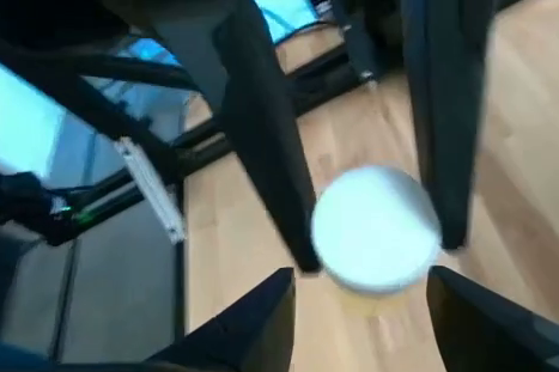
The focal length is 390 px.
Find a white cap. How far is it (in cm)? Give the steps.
Location: (375, 219)
Edges: (318, 253), (431, 207)
Size in pixels = sqrt((431 - 318)^2 + (253 - 207)^2) = 122 px
Physical size: about 2.7 cm
Depth = focal length * physical size / size in pixels = 390 * 2.7 / 122 = 8.6 cm
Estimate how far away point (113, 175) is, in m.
0.638
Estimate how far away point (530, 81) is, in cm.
40.5
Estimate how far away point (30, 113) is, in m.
2.763
